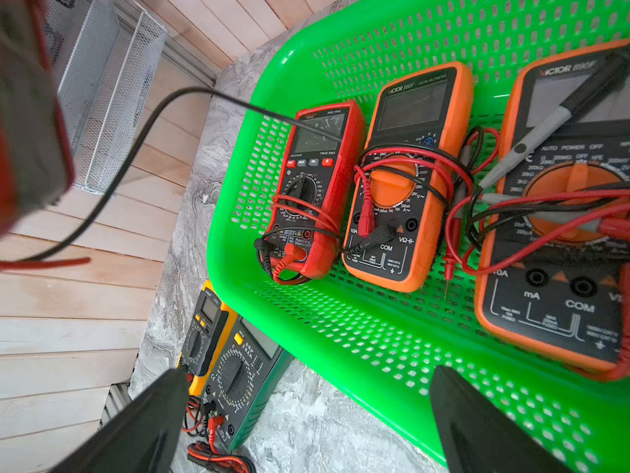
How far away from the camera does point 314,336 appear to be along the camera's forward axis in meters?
0.18

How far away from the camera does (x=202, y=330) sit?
0.38 meters

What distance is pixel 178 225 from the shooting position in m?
0.58

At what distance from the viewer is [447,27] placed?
198 millimetres

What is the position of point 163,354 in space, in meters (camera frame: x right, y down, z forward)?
(-0.285, 0.205, 0.492)

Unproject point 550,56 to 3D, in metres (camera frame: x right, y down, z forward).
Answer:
(0.154, -0.110, 0.174)

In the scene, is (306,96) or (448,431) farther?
(306,96)

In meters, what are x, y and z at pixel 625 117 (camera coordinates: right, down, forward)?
(0.170, -0.061, 0.147)

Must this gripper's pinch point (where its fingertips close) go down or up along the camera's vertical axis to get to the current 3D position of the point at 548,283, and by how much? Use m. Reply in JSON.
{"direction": "up", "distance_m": 0.025}

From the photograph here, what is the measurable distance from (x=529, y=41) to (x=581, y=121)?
7.0 centimetres

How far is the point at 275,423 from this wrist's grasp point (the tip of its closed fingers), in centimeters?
25.7

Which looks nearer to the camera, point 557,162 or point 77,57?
point 557,162

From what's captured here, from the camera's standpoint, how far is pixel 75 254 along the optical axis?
1.731ft

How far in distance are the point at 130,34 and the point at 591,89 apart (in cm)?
70.1

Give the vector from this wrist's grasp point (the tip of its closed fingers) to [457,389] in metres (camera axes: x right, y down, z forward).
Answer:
(0.046, -0.004, -0.011)

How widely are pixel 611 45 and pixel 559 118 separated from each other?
0.05 m

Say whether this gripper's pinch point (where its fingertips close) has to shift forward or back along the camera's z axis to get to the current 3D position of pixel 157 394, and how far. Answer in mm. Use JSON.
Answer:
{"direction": "back", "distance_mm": 21}

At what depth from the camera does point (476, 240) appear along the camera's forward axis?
0.20m

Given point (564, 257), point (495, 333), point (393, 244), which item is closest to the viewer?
point (564, 257)

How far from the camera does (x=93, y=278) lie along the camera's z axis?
55.2cm

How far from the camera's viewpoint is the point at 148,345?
53.7 cm

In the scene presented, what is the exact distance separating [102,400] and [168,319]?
285 mm

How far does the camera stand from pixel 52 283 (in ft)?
1.66

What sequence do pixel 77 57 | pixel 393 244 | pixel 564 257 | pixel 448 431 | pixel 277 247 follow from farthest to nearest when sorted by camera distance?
pixel 77 57, pixel 277 247, pixel 393 244, pixel 564 257, pixel 448 431

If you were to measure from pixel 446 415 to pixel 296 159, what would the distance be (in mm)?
246

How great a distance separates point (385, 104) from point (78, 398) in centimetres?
78.1

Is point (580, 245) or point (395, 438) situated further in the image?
point (395, 438)
